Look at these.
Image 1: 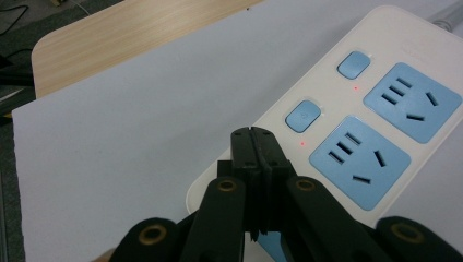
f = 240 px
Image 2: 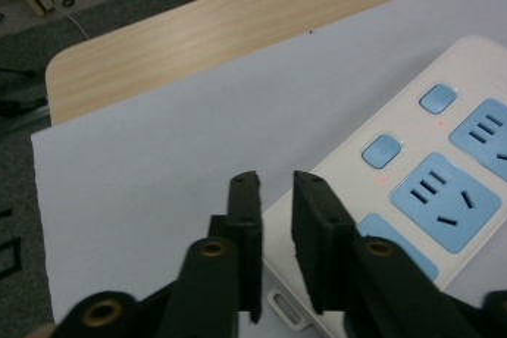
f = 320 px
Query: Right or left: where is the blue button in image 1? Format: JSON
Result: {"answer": "right"}
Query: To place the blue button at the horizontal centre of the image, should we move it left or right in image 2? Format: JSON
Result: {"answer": "left"}
